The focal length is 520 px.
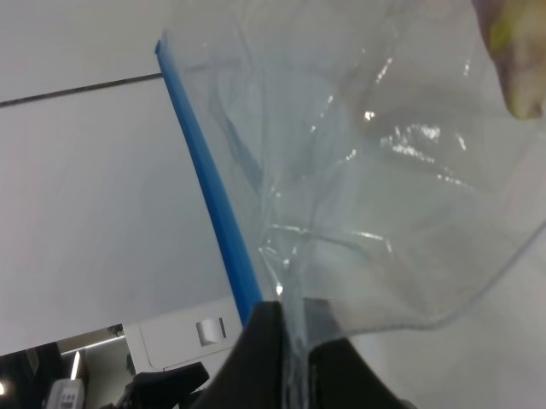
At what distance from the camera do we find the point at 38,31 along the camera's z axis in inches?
22.86

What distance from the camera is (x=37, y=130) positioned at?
2.097ft

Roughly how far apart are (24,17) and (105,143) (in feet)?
0.550

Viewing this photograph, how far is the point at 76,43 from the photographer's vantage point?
597 mm

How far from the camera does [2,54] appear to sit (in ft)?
1.912

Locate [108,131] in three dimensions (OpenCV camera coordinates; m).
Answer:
(-0.209, -0.093, 0.658)

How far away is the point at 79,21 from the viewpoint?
58.7 centimetres

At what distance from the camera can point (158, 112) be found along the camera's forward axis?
0.659 metres

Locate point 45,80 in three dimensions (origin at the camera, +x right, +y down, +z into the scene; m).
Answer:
(-0.266, -0.145, 0.610)

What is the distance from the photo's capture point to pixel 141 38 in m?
0.611

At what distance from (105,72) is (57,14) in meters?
0.079

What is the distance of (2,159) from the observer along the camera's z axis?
64.2cm

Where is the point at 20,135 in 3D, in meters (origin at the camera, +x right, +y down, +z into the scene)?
(-0.309, -0.085, 0.637)

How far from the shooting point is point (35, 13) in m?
0.571

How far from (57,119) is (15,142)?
0.190ft

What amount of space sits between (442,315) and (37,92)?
0.518 m

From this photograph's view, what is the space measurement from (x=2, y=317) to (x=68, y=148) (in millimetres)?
276
